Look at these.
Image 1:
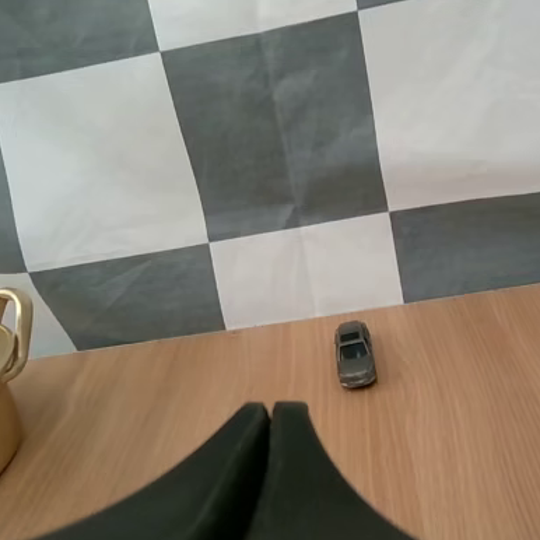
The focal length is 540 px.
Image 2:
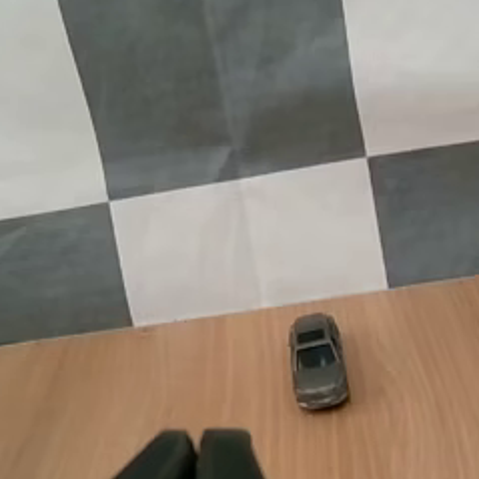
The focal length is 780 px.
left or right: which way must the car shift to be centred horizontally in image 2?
left
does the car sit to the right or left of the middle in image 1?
right
